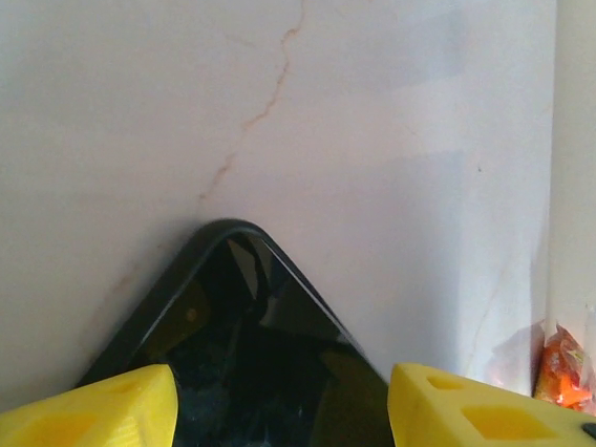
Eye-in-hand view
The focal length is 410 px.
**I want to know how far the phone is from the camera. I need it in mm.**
129 millimetres

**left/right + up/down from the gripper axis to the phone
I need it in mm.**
right: 2 millimetres / down: 31 millimetres

